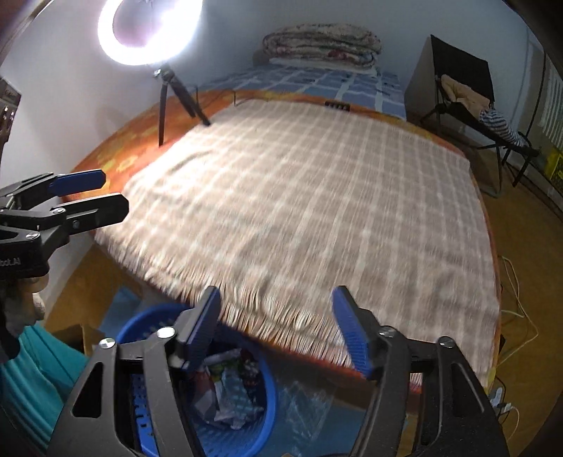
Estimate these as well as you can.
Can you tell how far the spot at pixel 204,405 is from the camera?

I'd estimate 32.3 cm.

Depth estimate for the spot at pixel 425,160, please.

I'd say 35.9 cm.

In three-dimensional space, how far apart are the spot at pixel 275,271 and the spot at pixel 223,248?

Around 6.9 cm, point to point.

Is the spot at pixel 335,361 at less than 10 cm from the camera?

Nope

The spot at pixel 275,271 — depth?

Around 23.4 cm.

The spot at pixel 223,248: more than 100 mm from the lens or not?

Yep

